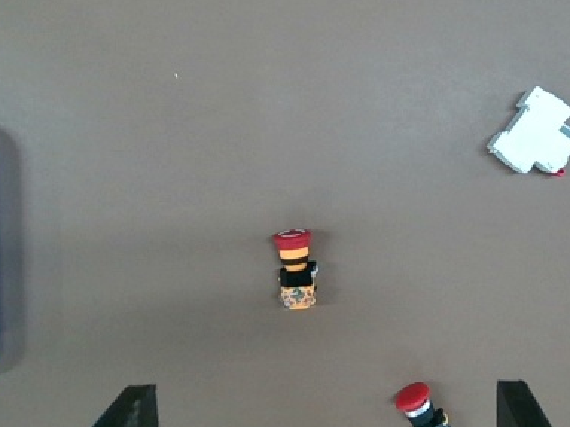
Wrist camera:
Input: Work out which of point (566,37) and point (91,130) is closer to the camera.
Output: Point (566,37).
Input: How far is point (240,426) from where the picture was taken? A rough figure will do.
Output: About 0.64 m.
Input: I want to know how far point (195,88) is from the camera. A rough figure will do.
Output: About 0.61 m.
Input: From this vantage point, how far off is point (383,396)? A rough figure will do.
Output: About 0.61 m.
Input: Using depth, how far is point (240,426) from point (195,88)? A rough figure will do.
Output: About 0.36 m.
Input: Please give distance of point (91,130) from point (383,396). A rough figure will do.
Output: About 0.41 m.
Input: What's the depth to point (27,124)? A rough figure will do.
Output: About 0.64 m.
